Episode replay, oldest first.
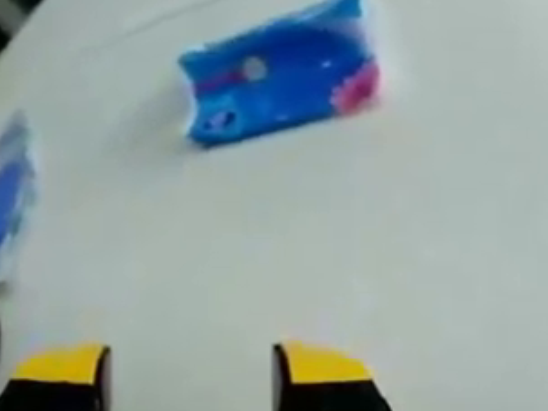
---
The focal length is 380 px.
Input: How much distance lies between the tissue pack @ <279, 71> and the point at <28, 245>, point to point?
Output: 9.6 inches
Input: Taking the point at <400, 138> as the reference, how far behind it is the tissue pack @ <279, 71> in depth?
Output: 1.8 inches
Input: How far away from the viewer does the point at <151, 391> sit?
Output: 6.8 inches
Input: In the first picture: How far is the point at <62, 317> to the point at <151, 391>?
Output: 3.6 inches
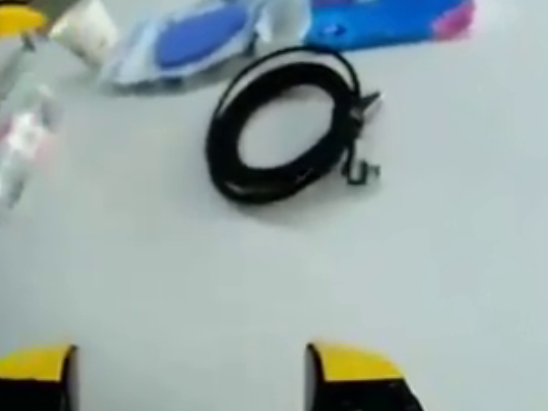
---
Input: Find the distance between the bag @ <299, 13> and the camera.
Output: 10.4 inches
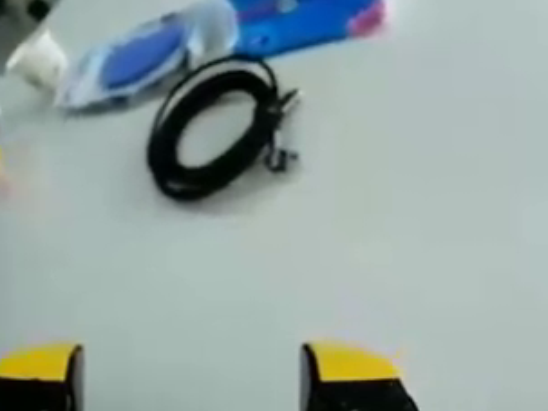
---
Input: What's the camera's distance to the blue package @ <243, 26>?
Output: 11.5 inches
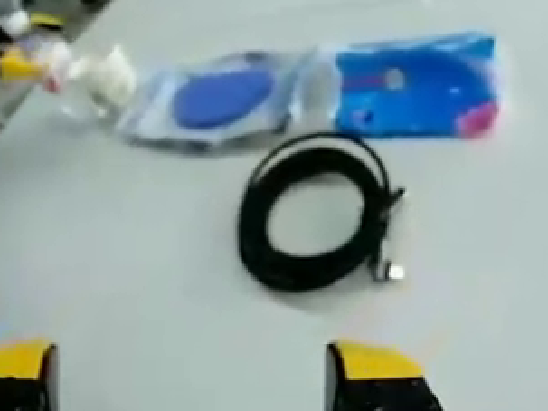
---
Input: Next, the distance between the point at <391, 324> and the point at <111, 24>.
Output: 30.0 inches
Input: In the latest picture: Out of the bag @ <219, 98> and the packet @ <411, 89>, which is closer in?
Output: the packet
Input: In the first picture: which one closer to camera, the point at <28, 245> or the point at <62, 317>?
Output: the point at <62, 317>
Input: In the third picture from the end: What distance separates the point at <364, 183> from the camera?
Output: 7.3 inches
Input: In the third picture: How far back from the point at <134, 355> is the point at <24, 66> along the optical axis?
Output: 6.3 inches
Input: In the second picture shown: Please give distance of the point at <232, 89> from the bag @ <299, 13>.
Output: 3.1 inches
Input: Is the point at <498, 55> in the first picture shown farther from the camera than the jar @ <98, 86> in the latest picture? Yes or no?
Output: no
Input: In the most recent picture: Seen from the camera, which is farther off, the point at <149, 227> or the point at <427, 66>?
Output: the point at <149, 227>
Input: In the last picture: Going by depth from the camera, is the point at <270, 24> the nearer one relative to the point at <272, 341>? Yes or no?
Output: no
